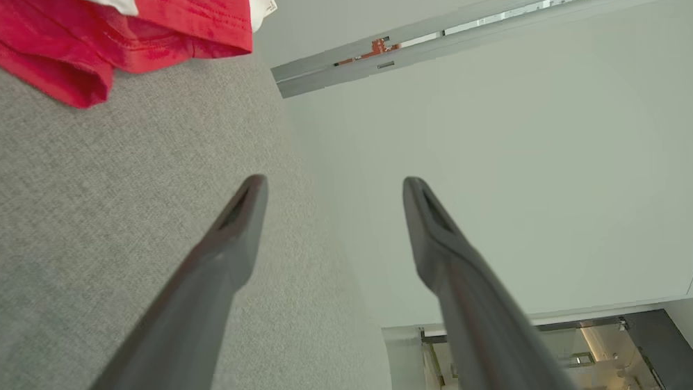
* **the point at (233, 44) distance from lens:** 214 millimeters
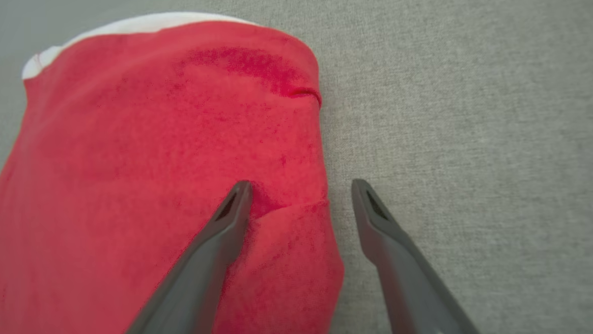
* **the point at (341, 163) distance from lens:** 131 millimeters
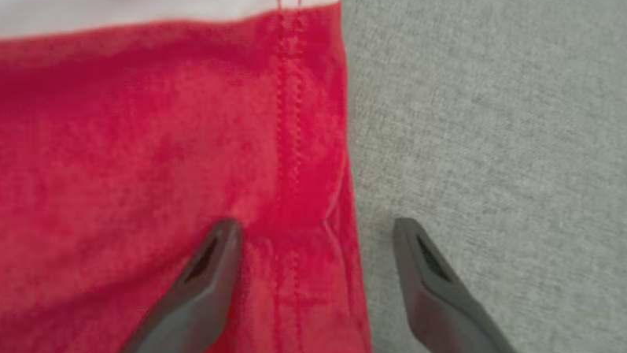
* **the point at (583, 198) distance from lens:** 122 millimeters
